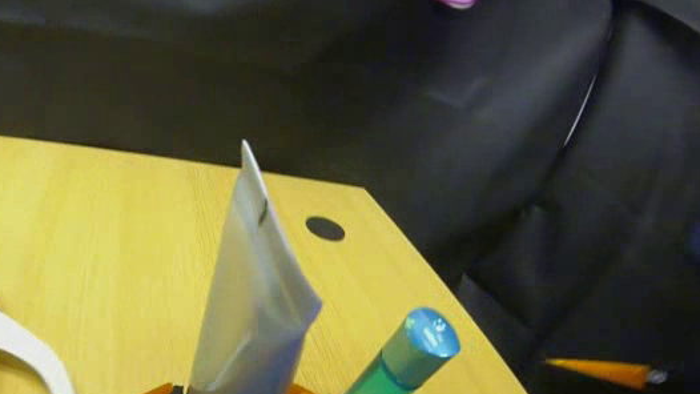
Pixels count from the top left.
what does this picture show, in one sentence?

a close-up view over a light wooden table with a pale flattened tube and a blue-topped green item on it, set against black sheeting.

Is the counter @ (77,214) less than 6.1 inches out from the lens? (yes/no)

No.

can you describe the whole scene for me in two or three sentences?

a light wooden table sits in front of dark, shiny black sheeting. near the bottom of the view there's a pale, flattened tube-like item standing up, next to something green with a shiny blue top, and part of a white curved object shows at the left edge. an orange pointed object is off to the lower right against the black, and a bit of something pink peeks in at the top.

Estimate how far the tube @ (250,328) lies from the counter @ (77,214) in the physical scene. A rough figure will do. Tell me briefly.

Close to 14 inches.

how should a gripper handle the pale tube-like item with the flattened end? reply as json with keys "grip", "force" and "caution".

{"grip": "close the fingers on opposite sides of the body, below the flattened end", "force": "gentle", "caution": "it looks soft, so squeezing hard could crush it or push out anything inside"}

